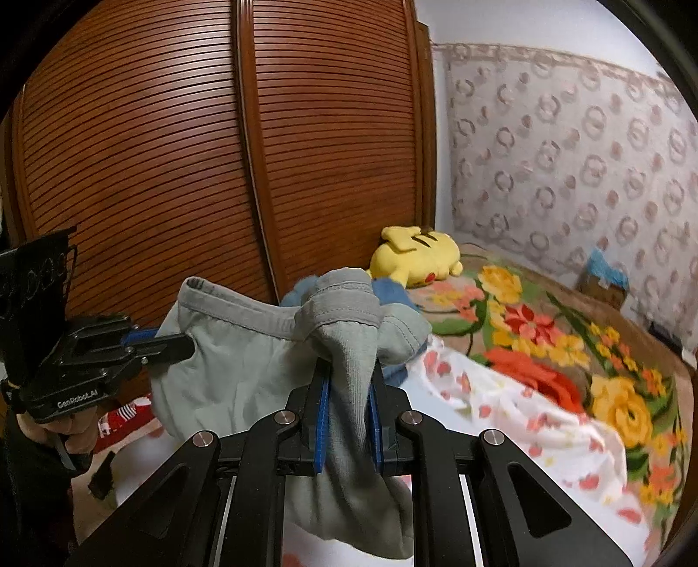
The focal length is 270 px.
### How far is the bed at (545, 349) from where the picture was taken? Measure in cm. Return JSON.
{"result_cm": 69.7}

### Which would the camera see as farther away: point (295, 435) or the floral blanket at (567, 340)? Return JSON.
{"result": "floral blanket at (567, 340)"}

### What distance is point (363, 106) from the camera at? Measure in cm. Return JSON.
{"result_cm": 73.6}

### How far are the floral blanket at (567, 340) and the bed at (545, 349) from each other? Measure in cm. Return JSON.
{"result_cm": 12.1}

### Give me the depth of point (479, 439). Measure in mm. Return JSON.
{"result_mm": 68}

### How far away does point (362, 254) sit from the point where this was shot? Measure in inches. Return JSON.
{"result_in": 39.9}

